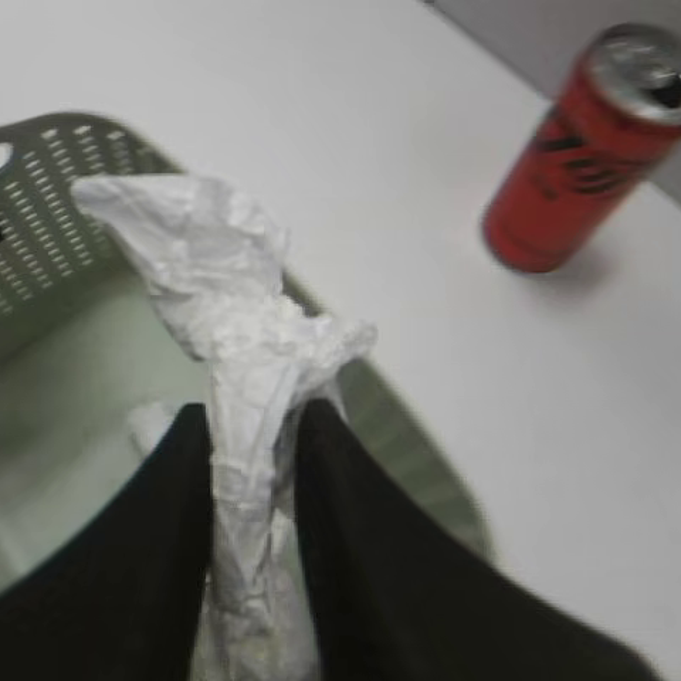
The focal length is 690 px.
Q1. What offset, measured in the gripper's frame, separates the fingertips from the red drink can (centimetres)?
A1. It needs 15.1 cm to the right, 1.0 cm up and 21.8 cm forward.

